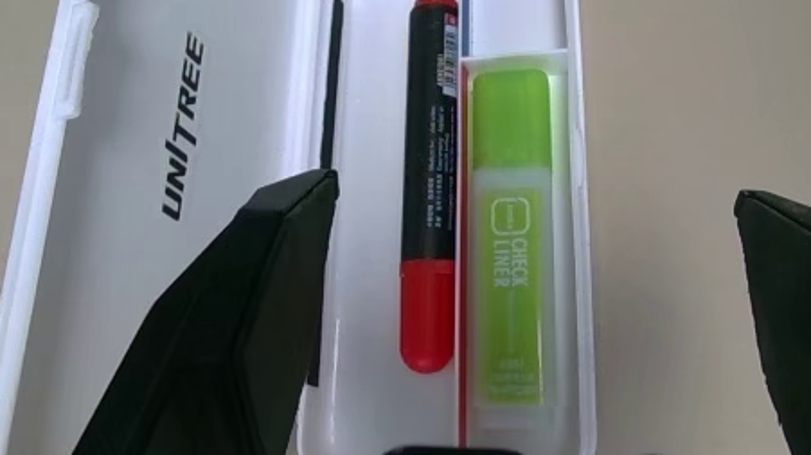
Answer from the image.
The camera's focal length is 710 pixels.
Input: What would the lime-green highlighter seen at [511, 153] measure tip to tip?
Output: Approximately 4.3 inches
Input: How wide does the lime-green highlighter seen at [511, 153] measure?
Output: Approximately 0.9 inches
